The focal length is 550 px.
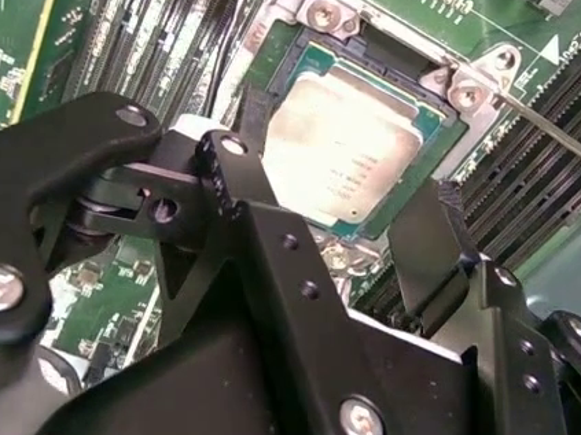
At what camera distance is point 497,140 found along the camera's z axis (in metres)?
0.163

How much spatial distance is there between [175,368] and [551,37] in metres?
0.132

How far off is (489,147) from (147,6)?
107 millimetres

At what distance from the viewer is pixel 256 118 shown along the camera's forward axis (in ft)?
0.424

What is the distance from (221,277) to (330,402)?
0.120 feet

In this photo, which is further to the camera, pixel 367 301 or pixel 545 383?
pixel 367 301

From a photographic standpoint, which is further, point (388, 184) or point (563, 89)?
point (388, 184)

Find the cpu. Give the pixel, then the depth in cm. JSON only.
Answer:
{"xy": [342, 150], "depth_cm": 15.8}

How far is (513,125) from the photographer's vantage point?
0.159 meters

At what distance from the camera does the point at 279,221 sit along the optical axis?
9.0 cm

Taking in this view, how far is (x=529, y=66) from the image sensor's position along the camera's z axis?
5.80 inches

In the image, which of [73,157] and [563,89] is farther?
[563,89]

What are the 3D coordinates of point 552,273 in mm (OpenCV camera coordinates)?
(92, 20, 188)

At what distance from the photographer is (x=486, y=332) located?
0.096m

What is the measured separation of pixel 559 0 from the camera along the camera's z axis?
0.130m

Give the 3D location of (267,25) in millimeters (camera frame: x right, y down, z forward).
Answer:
(-6, -52, 143)

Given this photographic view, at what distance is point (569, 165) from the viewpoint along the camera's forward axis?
0.538ft

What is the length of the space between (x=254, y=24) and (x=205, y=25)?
0.044ft
